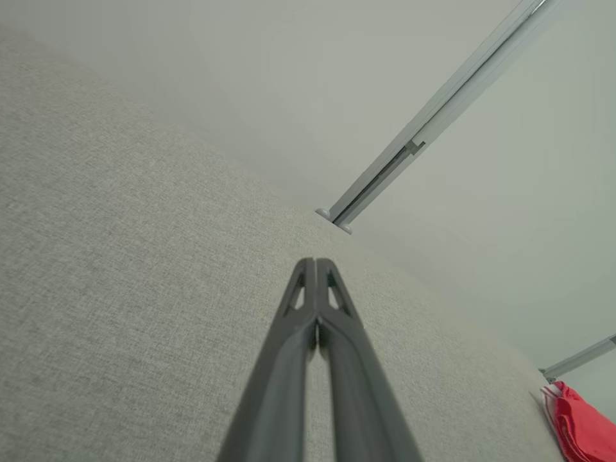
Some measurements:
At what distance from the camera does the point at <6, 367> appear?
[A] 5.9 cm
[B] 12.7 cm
[B]

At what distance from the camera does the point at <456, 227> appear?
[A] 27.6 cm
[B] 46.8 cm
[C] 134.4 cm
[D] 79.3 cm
[D]

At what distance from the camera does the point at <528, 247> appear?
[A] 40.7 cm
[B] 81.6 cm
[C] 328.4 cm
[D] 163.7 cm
[B]

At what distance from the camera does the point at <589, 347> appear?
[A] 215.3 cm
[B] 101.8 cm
[B]

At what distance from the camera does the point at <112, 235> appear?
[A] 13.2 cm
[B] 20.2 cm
[B]

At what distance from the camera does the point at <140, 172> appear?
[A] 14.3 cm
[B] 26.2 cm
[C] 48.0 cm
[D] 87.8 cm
[B]

